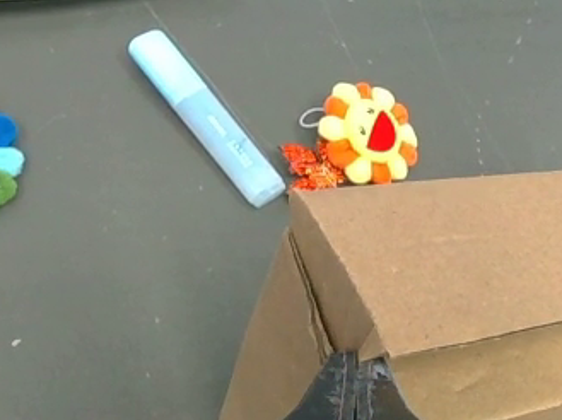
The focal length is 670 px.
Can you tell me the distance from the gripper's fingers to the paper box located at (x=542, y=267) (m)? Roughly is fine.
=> Around 0.05 meters
